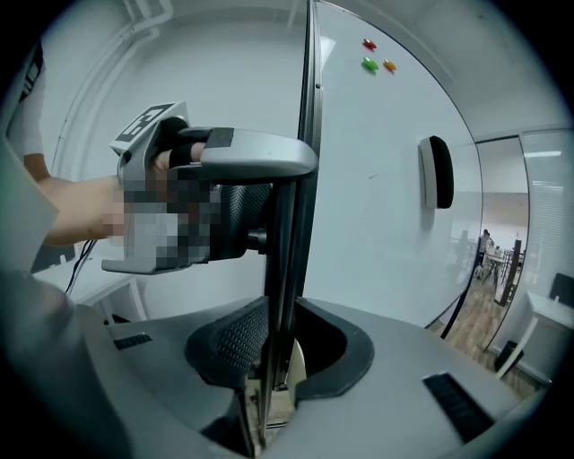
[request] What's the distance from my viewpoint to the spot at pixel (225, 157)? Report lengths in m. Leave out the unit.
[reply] 0.067
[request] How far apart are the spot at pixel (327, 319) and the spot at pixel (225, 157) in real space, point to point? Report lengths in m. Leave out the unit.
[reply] 0.108
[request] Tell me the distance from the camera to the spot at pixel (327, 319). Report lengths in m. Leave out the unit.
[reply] 0.067
